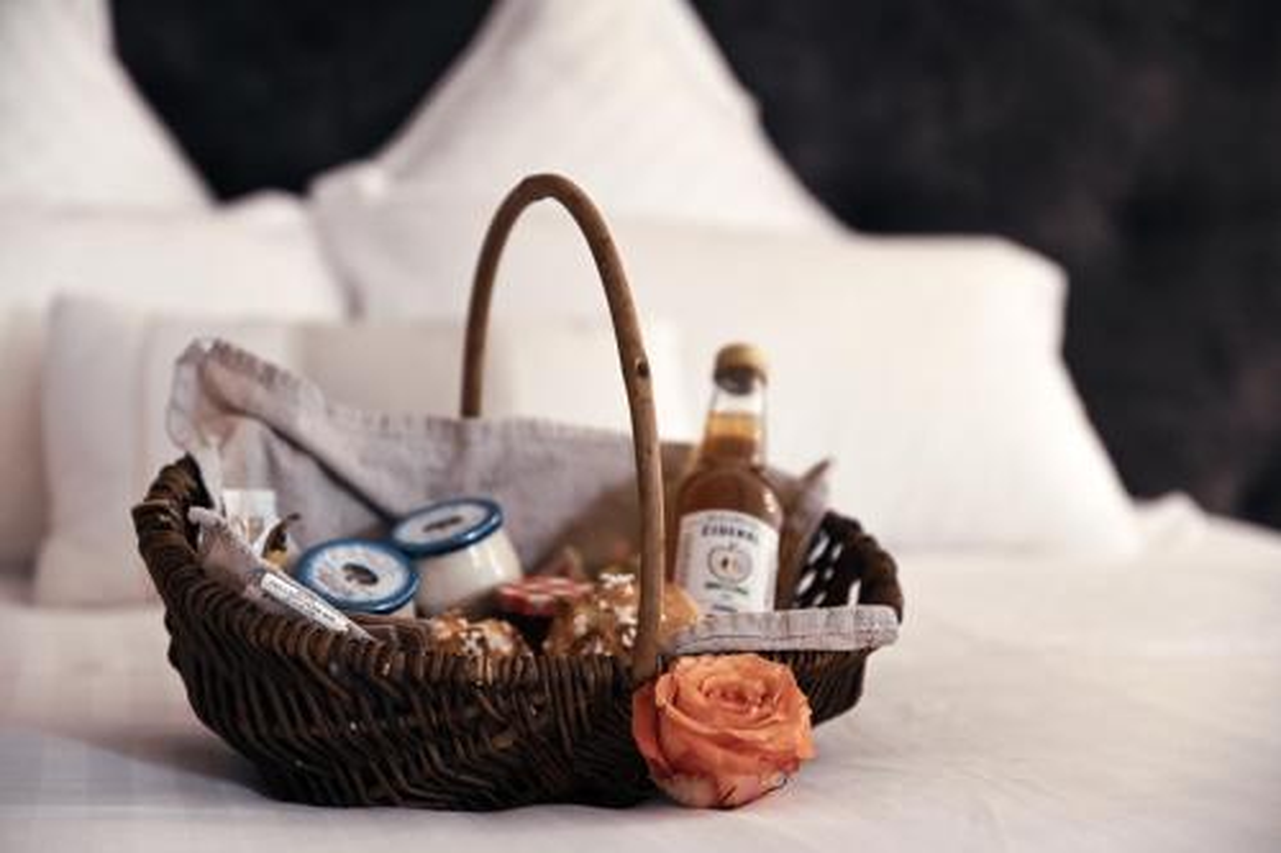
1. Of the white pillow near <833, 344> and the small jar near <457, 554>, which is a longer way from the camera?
white pillow
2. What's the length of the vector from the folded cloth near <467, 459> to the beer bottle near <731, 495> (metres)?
0.18
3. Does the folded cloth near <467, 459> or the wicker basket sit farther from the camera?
folded cloth
